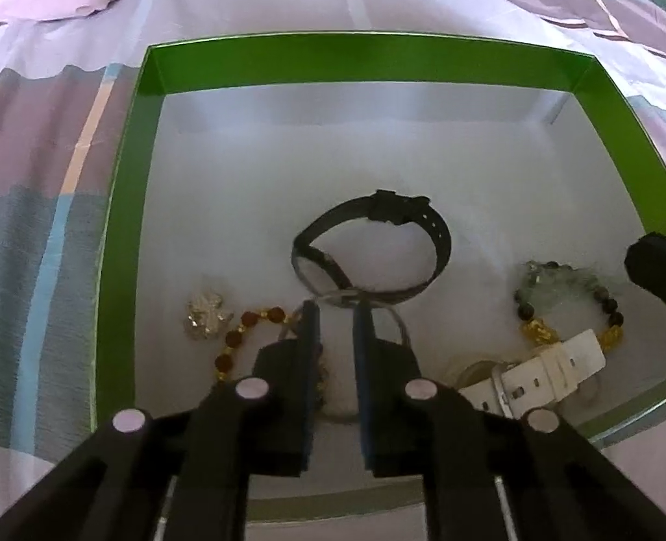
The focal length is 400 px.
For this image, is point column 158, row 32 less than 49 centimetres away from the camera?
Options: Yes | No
Yes
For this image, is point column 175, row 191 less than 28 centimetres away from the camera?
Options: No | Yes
Yes
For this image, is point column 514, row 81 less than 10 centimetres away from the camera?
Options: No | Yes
No
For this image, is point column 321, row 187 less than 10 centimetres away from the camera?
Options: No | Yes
No
